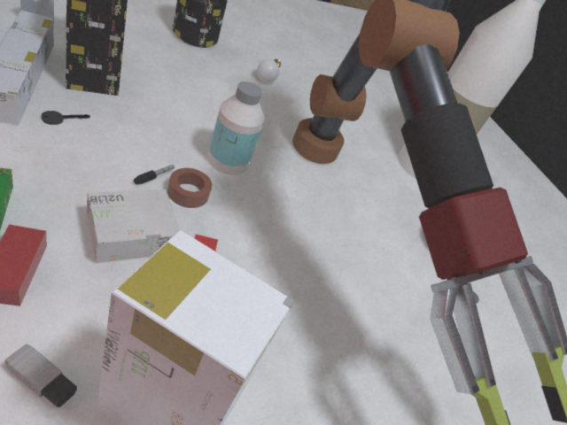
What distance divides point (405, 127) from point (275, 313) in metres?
0.18

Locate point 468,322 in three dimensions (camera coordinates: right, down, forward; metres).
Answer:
(0.134, 0.080, 0.339)

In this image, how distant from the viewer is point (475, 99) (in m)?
0.66

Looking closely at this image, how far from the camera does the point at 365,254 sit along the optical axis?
0.61 meters

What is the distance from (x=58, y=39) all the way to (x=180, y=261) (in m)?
0.57

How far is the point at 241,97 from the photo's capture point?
56.9 centimetres

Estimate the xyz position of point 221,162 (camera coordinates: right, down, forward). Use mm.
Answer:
(-78, -64, 620)

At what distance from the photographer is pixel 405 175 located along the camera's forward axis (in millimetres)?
763

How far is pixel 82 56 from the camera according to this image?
0.62 metres

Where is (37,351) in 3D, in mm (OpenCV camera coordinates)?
(-196, 111, 395)

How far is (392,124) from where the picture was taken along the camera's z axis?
2.850 ft

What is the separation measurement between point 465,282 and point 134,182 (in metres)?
0.39

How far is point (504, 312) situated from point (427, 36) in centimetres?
40.5

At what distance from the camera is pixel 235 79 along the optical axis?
0.80m

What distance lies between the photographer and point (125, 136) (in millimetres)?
621

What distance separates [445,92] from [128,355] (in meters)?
0.29

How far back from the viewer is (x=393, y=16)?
36.0 centimetres
